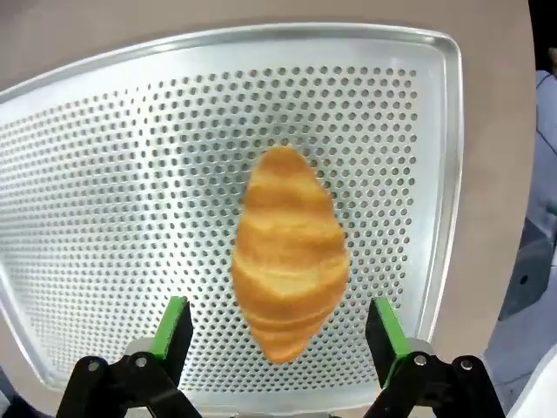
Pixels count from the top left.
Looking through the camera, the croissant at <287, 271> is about 159 mm away.
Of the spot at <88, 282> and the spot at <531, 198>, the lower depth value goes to the spot at <88, 282>.
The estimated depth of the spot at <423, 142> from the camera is 185 mm.
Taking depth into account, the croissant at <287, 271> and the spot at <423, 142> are 119 mm apart.
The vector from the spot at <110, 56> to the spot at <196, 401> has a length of 295 mm.
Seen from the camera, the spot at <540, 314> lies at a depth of 1354 mm.
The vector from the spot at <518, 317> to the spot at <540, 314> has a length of 218 mm.
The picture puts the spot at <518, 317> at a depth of 1347 mm.
